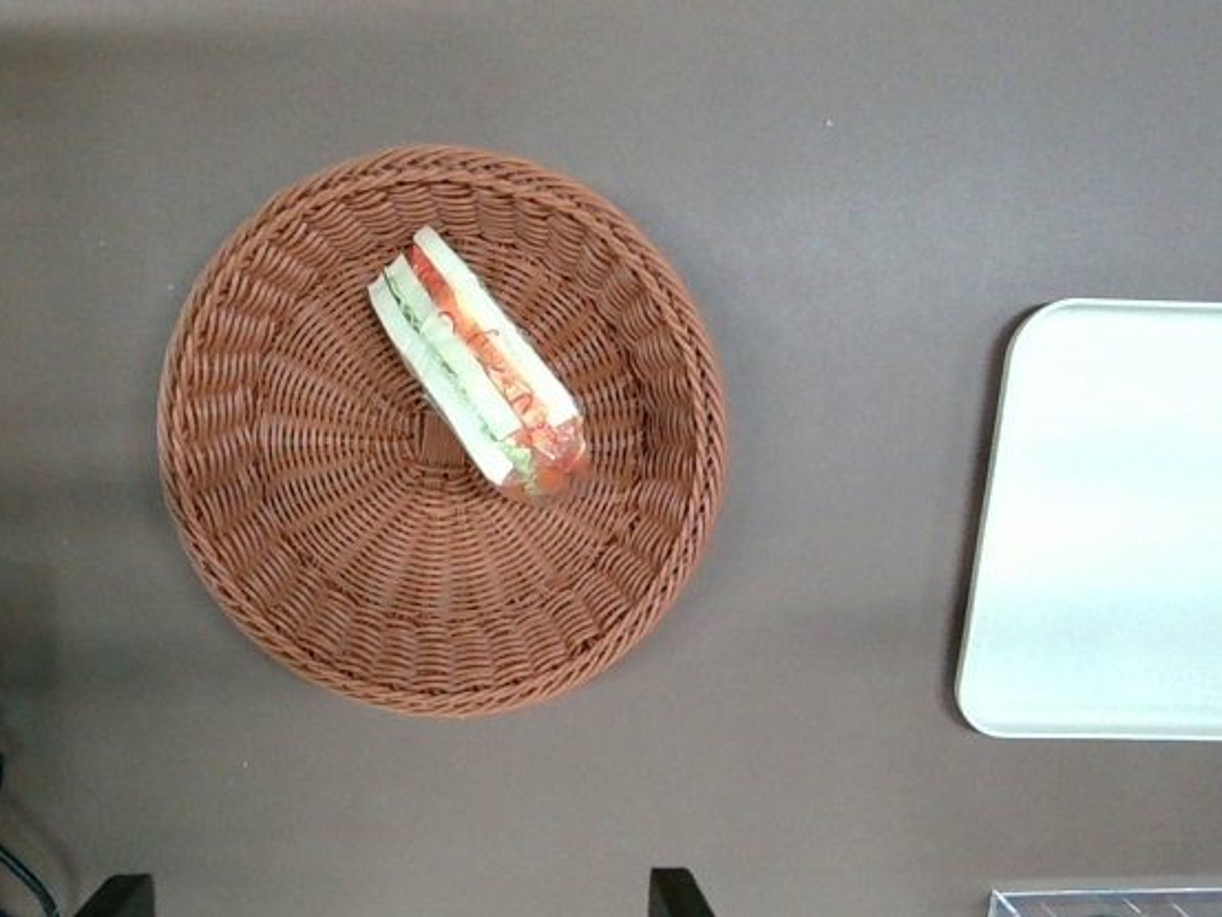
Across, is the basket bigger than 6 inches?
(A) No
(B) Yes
(B) Yes
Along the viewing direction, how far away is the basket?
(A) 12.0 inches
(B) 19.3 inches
(B) 19.3 inches
